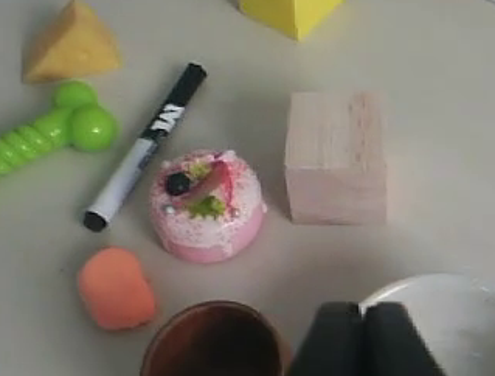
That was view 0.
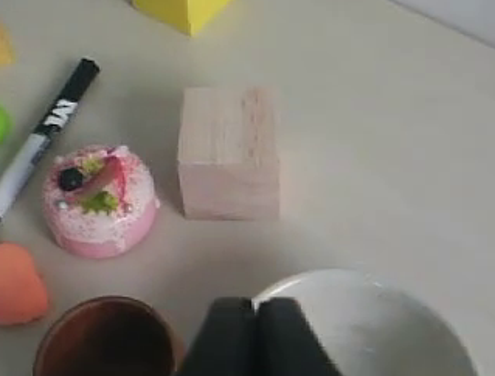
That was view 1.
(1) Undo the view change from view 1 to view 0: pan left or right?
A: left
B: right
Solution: B
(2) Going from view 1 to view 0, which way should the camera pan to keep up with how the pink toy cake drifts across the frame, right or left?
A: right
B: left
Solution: A
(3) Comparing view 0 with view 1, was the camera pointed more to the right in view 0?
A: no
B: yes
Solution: A
